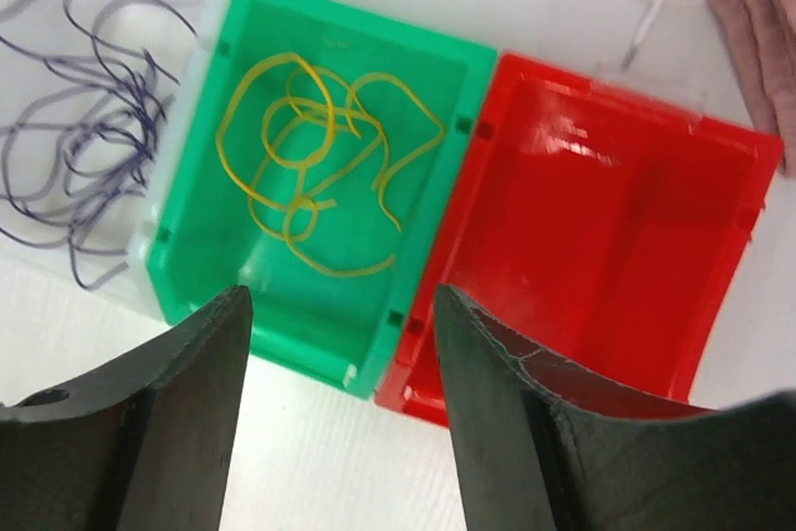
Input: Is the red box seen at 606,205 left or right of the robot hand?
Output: Right
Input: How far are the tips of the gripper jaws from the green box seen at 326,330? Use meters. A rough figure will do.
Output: 0.16m
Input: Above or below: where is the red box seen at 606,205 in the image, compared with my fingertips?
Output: Above
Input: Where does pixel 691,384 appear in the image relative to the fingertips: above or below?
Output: Below
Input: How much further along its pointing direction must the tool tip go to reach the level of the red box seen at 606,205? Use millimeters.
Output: 118mm
